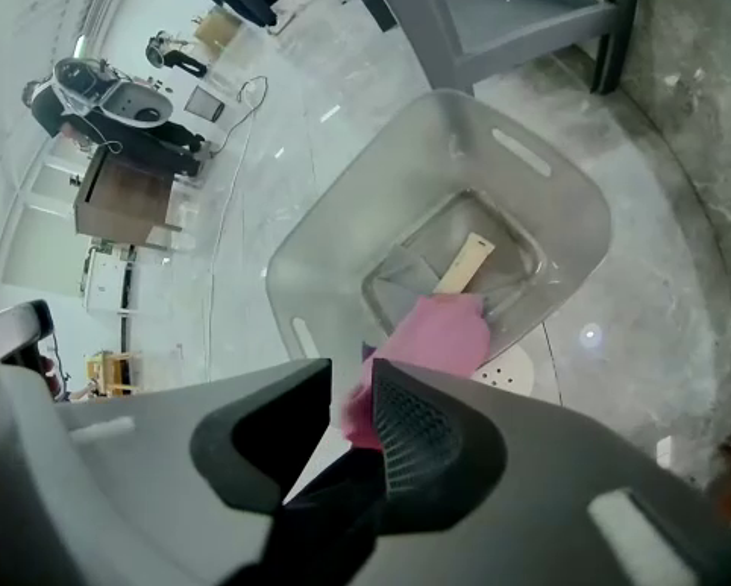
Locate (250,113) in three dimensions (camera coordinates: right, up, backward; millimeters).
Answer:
(-638, 971, -935)

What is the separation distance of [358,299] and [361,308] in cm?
2.1

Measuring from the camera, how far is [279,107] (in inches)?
30.68

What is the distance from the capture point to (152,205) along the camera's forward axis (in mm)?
1116

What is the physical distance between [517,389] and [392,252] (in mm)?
349

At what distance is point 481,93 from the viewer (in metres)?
0.36

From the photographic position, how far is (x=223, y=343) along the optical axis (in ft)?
2.79

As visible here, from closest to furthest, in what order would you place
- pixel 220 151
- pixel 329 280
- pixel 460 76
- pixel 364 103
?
pixel 460 76, pixel 329 280, pixel 364 103, pixel 220 151

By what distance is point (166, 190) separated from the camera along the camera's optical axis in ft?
3.93

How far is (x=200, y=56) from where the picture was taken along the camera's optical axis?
2.21 m

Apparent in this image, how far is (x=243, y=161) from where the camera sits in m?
0.89

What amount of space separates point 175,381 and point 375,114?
1.79 meters

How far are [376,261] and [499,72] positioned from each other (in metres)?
0.41

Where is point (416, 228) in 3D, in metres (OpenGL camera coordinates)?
(0.105, 0.128, -0.448)

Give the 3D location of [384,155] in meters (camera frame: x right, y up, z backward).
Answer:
(0.026, 0.175, -0.262)

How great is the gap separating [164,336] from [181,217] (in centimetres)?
89.8

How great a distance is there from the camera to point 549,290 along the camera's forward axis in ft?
1.07

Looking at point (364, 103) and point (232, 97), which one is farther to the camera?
point (232, 97)

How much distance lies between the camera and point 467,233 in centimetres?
40.2

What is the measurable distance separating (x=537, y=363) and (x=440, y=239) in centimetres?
28.3

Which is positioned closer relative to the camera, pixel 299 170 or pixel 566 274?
pixel 566 274

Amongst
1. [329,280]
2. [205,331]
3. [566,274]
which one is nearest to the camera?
[566,274]

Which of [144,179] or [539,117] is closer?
[539,117]
